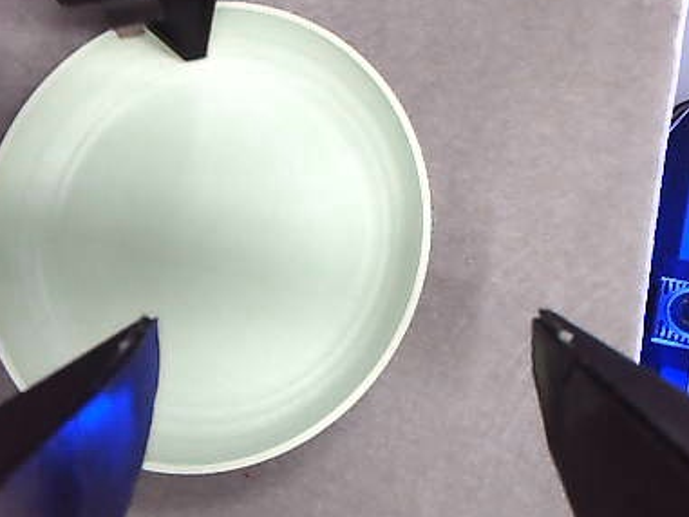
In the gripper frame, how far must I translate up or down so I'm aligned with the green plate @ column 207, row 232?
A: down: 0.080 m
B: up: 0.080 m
A: down: 0.080 m
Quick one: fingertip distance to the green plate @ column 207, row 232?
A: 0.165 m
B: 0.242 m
B: 0.242 m
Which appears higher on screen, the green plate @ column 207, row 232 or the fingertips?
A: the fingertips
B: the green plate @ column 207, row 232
B: the green plate @ column 207, row 232
